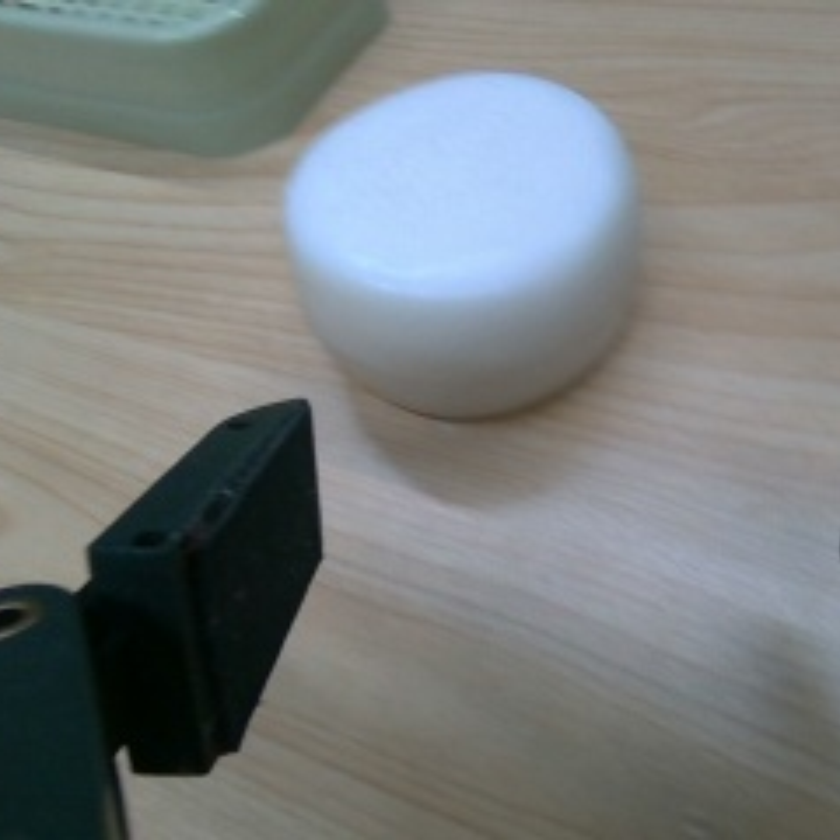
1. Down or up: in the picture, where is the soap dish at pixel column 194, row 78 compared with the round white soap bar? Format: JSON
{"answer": "up"}
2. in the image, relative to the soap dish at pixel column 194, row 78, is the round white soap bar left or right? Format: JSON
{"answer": "right"}
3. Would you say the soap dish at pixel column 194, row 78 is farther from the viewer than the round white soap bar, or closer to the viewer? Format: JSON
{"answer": "farther"}
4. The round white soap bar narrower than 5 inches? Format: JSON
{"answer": true}
